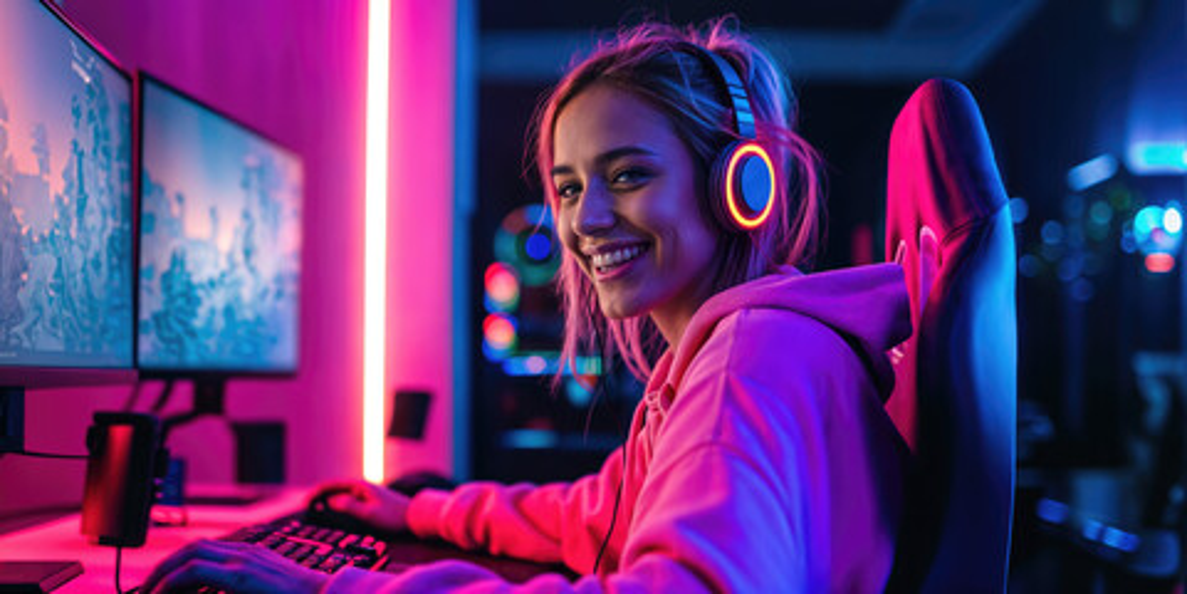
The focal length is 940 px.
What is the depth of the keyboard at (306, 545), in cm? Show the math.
Edge pixels: (237, 530), (388, 564)
Real span: about 14.9 cm
Span in pixels = sqrt((388 - 237)^2 + (564 - 530)^2) = 155 px
Depth = focal length * real span / span in pixels = 940 * 14.9 / 155 = 90.4 cm
